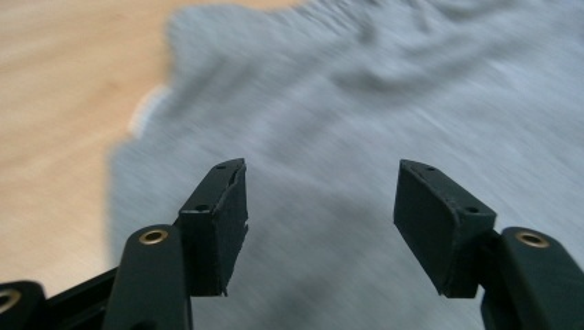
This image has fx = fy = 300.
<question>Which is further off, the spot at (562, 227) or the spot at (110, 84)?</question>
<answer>The spot at (110, 84).</answer>
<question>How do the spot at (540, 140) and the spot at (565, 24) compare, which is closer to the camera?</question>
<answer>The spot at (540, 140).</answer>
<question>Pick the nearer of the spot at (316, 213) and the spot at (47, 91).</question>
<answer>The spot at (316, 213).</answer>
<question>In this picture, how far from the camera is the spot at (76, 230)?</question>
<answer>5.2 inches.</answer>
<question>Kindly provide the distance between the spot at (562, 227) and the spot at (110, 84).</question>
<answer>9.7 inches.</answer>
